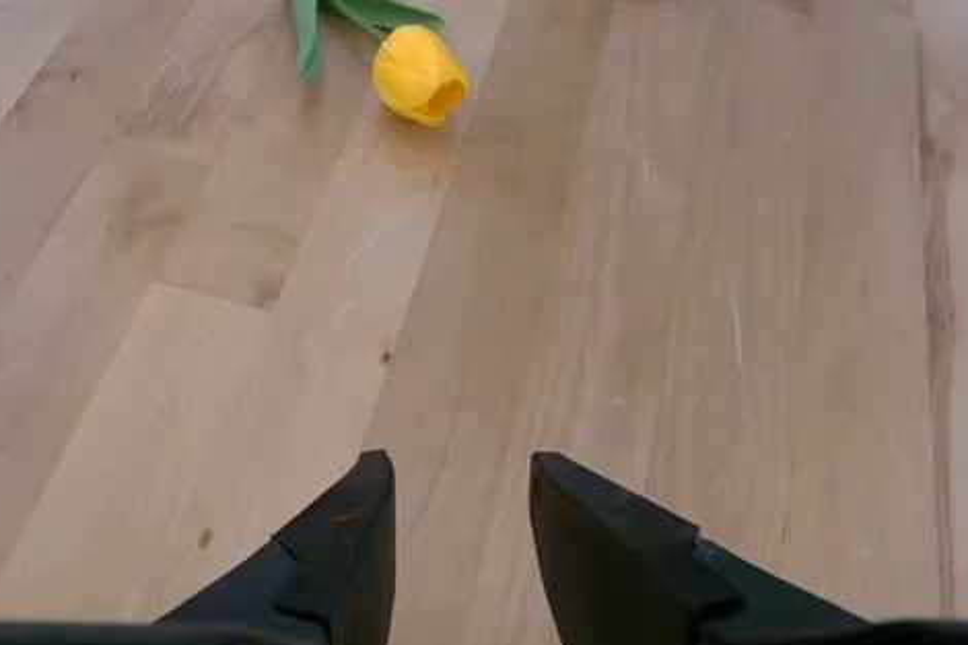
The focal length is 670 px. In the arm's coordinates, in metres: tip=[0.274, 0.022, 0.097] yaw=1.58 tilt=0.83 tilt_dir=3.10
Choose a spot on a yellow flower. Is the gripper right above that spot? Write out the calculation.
Yellow flower: pixel (421, 81)
Where the gripper would land: (416, 602)
Error right in the picture ~ 0.002 m
Error up in the picture ~ 0.182 m
Picture right, in the arm's axes = (cos(yaw), sin(yaw)) = (cos(1.58), sin(1.58)) = (-0.009, 1.000)
Picture up, in the arm's axes = (-sin(yaw), cos(yaw)) = (-1.000, -0.009)
Move = error right * picture right + error up * picture up = 0.002 * (-0.009, 1.000) + 0.182 * (-1.000, -0.009) = (-0.182, 0.000) m
Target = tip + move = (0.274, 0.022) + (-0.182, 0.000) = (0.092, 0.022) m
Length of the move = sqrt((-0.182)**2 + 0.000**2) = 0.182 m
Lined up (within 0.02 m)? 0.182 >= 0.02, so no
